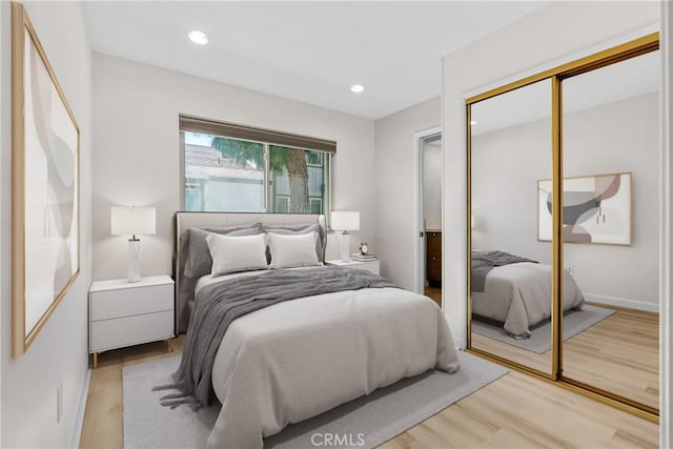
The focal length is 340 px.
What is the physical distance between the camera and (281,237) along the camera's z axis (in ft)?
11.5

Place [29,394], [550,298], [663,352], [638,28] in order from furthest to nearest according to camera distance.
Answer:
[550,298] → [638,28] → [29,394] → [663,352]

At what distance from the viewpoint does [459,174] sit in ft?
9.64

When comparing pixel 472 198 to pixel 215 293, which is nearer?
pixel 215 293

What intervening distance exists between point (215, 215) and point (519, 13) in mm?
3166

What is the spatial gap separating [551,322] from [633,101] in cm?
151

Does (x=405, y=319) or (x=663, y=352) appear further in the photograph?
(x=405, y=319)

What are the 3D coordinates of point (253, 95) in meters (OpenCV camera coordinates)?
(-0.95, -1.48, 3.89)

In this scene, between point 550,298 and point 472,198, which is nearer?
point 550,298

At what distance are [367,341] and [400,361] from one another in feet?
1.06

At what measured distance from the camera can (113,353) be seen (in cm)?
289

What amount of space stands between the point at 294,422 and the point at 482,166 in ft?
7.75

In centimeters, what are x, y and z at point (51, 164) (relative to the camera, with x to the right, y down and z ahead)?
(-101, -21, 120)

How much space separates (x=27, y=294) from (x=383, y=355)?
1.78 meters

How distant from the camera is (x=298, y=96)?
4059 mm

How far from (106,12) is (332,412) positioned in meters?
3.17

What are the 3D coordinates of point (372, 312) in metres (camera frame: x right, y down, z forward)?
(0.23, 0.56, 2.15)

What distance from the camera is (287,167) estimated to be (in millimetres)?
4320

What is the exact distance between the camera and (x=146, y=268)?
3236 millimetres

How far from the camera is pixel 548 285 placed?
2.44m

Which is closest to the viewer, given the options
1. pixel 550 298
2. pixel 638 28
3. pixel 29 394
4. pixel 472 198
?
pixel 29 394

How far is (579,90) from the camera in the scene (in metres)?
2.27

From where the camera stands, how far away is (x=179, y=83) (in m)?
3.43
